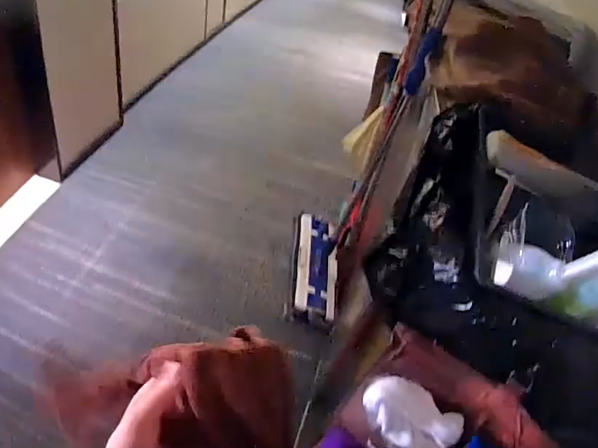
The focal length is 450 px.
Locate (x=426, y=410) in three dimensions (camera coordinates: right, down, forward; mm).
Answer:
(186, 238, 552)

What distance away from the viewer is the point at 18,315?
4.412 ft

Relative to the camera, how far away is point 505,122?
1.850ft

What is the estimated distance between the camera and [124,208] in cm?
185.3

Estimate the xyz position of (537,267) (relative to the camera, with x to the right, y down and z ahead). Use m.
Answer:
(0.271, 0.041, 0.450)

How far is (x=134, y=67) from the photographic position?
2.286 meters

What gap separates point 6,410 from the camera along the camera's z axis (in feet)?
3.622

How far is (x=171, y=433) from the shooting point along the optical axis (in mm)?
329

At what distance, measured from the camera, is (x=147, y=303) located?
1.552 meters

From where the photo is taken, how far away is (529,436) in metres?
0.531

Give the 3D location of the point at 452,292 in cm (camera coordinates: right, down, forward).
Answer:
(18.0, 7.2, 49.1)

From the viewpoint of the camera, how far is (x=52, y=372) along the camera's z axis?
1236 mm
